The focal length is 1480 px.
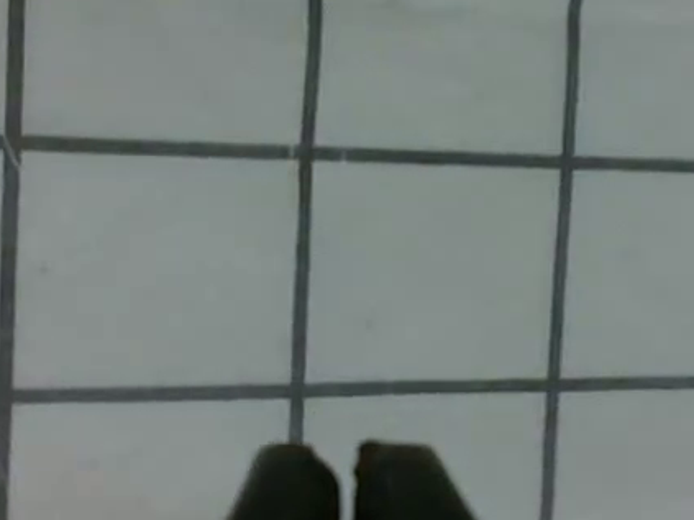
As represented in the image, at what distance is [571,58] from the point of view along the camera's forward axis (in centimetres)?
25.8

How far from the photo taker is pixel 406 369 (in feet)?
0.840

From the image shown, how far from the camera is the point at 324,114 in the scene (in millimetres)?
244

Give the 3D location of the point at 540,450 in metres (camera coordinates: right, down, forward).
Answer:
(0.035, 0.034, 0.268)

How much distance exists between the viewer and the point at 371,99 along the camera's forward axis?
0.247m

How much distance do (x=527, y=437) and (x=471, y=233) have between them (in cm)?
3.9

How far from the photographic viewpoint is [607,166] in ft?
0.868

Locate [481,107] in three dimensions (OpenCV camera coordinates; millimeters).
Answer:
(23, -26, 254)

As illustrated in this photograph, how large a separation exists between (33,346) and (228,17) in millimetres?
61

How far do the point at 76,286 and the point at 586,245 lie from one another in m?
0.091

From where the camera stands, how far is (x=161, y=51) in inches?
9.18

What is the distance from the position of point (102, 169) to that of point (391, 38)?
0.053 metres

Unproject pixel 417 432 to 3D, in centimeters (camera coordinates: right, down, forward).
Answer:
(1.2, 3.0, 25.9)

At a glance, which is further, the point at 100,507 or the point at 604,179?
the point at 604,179

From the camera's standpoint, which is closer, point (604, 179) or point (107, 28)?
point (107, 28)

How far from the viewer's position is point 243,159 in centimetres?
24.1

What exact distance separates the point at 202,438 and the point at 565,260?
7.2 cm

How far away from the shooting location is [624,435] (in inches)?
10.77

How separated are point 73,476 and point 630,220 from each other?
108 millimetres

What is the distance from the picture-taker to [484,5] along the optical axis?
0.251 meters
